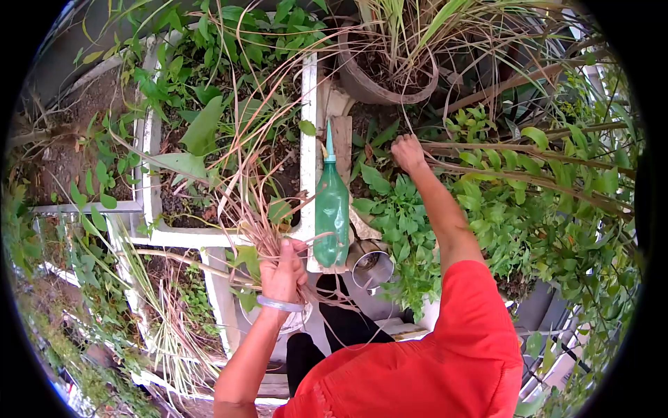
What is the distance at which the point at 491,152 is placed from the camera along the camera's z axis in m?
0.300

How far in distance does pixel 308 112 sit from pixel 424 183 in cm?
27.9

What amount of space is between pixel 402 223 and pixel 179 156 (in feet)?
1.639

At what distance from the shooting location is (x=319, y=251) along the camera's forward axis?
56.1cm

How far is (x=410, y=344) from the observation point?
0.238 meters

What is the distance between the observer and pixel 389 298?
55.4 cm

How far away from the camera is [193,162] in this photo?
0.232 metres

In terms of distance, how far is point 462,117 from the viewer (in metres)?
0.365

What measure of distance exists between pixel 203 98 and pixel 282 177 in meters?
0.255

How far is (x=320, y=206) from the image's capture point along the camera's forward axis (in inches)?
21.72

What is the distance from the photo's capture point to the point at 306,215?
1.478 ft

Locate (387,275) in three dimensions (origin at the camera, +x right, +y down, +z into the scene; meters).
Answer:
(0.185, 0.216, 0.601)

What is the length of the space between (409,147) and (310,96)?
10.08 inches

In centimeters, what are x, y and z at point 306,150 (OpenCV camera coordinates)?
(-4.2, -11.0, 42.6)

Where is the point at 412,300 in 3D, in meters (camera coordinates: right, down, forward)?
(0.239, 0.268, 0.517)

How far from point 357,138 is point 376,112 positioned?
148 mm

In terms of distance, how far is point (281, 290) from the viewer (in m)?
0.257
